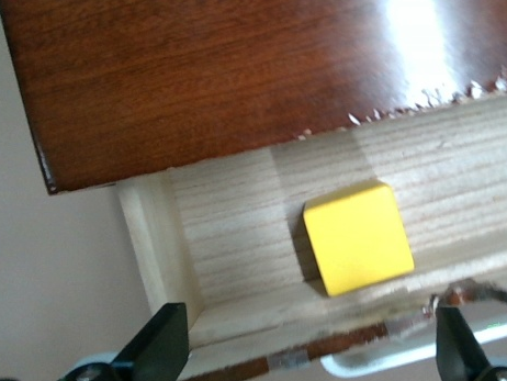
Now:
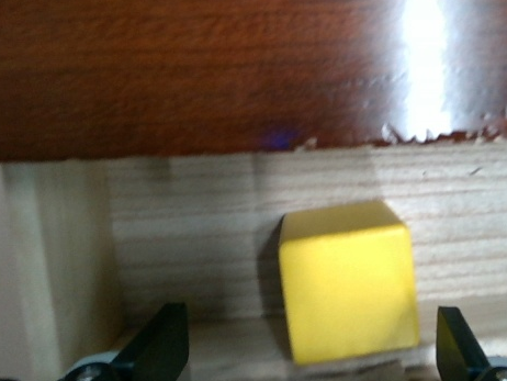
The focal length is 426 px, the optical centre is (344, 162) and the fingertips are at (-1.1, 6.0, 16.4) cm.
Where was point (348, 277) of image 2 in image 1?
[354, 228]
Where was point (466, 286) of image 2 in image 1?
[453, 233]
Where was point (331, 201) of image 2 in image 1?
[338, 186]
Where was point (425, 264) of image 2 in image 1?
[418, 221]
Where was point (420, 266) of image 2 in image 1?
[414, 223]
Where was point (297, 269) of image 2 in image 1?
[318, 228]
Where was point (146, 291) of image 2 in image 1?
[216, 276]
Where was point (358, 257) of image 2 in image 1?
[358, 212]
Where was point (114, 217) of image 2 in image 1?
[185, 225]
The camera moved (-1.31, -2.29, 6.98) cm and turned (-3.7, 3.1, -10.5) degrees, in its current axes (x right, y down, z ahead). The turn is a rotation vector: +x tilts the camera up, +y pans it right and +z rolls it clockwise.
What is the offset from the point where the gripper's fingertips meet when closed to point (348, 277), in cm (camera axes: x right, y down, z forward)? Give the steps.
In image 1: (354, 228)
Lens distortion: small
Corrected for the turn = (354, 228) rotated by (3.7, -3.1, 10.5) degrees = (321, 199)
Disparity in y = 199 − 277 = -78 px
Pixels from centre = 199 − 162 = 37 px
Depth = (focal length × move down − pixels from centre × move ahead) ÷ disparity = (426 × (-2.29) − 37 × 6.98) ÷ (-78) = (-975.54 − 258.26) ÷ (-78) = -1233.8 ÷ (-78) = 15.8 cm
Right of the camera = (x − centre x) × depth ÷ focal length = (348 − 344) × 15.8 ÷ 426 = 0.1 cm
Down from the camera = (y − centre y) × depth ÷ focal length = (277 − 162) × 15.8 ÷ 426 = 4.3 cm
From the fingertips = (right, down, depth) − fingertips = (0.1, 4.3, 15.8) − (-1.1, 6.0, 16.4) = (1.2, -1.7, -0.6) cm
Between the fingers? maybe
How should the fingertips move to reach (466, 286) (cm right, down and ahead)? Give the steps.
In image 1: (453, 233)
Lens distortion: small
Corrected for the turn = (453, 233) rotated by (3.7, -3.1, 10.5) degrees = (416, 221)
Disparity in y = 221 − 286 = -65 px
Pixels from centre = 221 − 162 = 59 px
Depth = (focal length × move down − pixels from centre × move ahead) ÷ disparity = (426 × (-2.29) − 59 × 6.98) ÷ (-65) = (-975.54 − 411.82) ÷ (-65) = -1387.36 ÷ (-65) = 21.3 cm
Right of the camera = (x − centre x) × depth ÷ focal length = (466 − 344) × 21.3 ÷ 426 = 6.1 cm
Down from the camera = (y − centre y) × depth ÷ focal length = (286 − 162) × 21.3 ÷ 426 = 6.2 cm
From the fingertips = (right, down, depth) − fingertips = (6.1, 6.2, 21.3) − (-1.1, 6.0, 16.4) = (7.2, 0.2, 4.9) cm
Between the fingers? no
